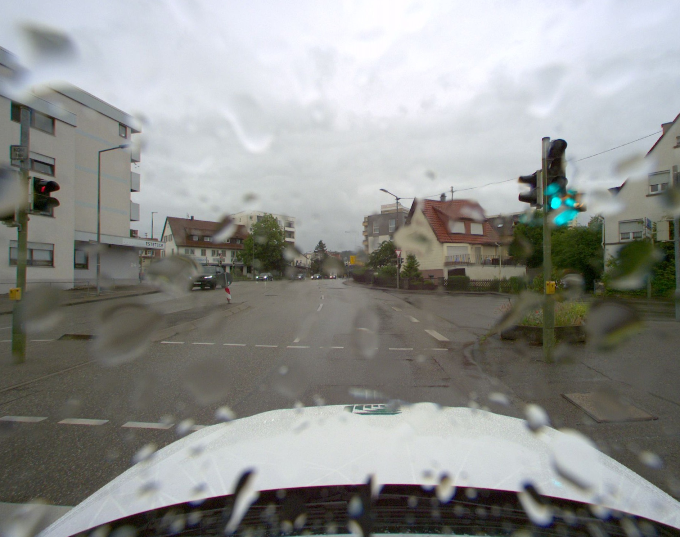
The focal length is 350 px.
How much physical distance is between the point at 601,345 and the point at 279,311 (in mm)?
10331

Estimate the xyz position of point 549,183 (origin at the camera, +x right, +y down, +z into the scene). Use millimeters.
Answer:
(3195, -1283, 5073)

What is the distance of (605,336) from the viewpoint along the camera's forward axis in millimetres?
6661

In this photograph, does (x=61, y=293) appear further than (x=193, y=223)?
No

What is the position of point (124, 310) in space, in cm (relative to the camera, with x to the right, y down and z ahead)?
(-837, 164, 1444)

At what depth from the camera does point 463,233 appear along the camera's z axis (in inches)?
1325

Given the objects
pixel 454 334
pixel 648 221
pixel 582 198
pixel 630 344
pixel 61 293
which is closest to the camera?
pixel 582 198

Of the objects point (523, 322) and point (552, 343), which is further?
point (523, 322)

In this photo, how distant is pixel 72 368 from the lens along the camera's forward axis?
5.85 metres

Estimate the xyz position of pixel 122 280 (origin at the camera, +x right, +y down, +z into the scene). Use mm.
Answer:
(-18851, 1088, 32308)

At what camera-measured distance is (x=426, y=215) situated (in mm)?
33638

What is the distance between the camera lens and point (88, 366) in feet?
19.6

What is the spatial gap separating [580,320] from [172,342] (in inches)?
338

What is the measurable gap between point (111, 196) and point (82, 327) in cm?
2580

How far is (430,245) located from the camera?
33.8 meters

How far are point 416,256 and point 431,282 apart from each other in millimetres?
5324

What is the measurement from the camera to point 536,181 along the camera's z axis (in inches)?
216

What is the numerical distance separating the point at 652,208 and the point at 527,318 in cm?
2123

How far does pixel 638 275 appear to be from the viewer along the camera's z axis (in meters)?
18.6

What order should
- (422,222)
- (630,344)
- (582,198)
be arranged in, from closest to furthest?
(582,198) → (630,344) → (422,222)

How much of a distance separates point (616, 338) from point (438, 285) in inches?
868

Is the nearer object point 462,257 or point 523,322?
point 523,322

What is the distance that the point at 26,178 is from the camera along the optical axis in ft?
20.5
